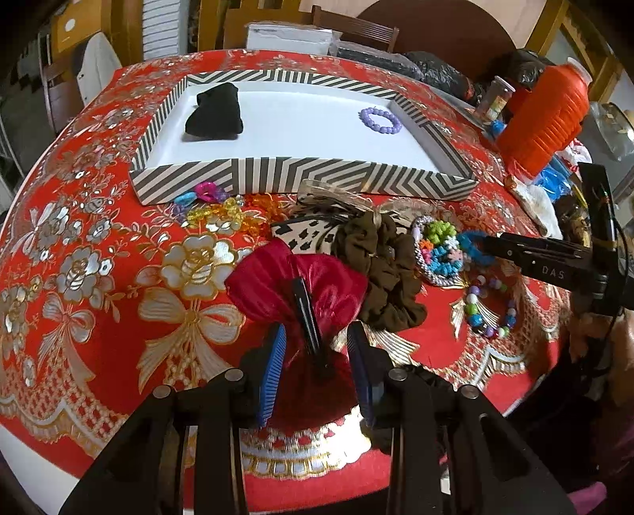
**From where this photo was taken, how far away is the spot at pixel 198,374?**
around 11.4 centimetres

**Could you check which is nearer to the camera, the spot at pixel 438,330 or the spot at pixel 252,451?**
the spot at pixel 252,451

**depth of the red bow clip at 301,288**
around 11.8 centimetres

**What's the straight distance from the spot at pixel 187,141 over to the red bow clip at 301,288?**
around 20.1 centimetres

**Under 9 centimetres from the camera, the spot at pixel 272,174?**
no

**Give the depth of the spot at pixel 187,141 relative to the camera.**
around 19.7 centimetres

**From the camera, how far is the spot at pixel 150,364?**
around 10.8 centimetres

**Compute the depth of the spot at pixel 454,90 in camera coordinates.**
around 69.1 centimetres

